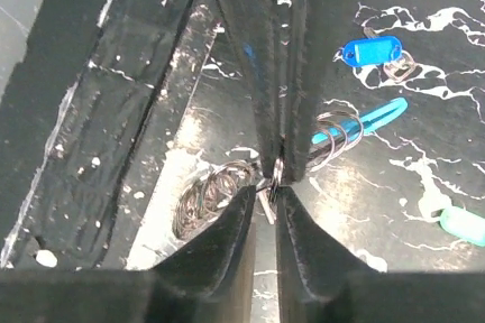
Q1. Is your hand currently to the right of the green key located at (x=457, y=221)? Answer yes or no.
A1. No.

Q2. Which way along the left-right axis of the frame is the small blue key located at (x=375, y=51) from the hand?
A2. Right.

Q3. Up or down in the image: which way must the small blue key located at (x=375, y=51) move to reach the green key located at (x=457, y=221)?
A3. Down.

